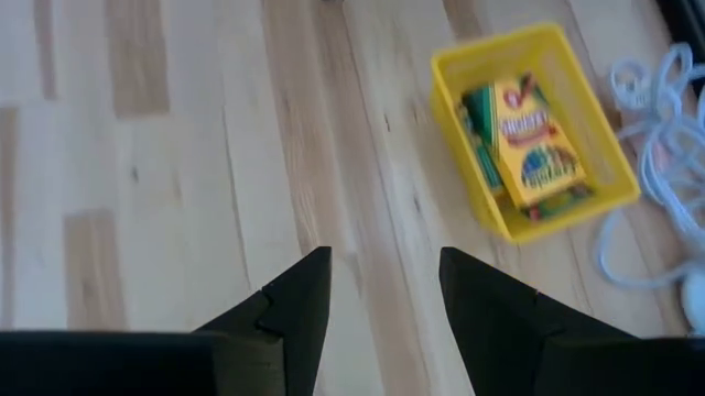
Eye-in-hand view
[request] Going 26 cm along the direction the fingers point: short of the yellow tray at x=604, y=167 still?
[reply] No.
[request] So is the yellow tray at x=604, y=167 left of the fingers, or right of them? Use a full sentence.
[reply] Relative to my fingers, the yellow tray at x=604, y=167 is on my right.
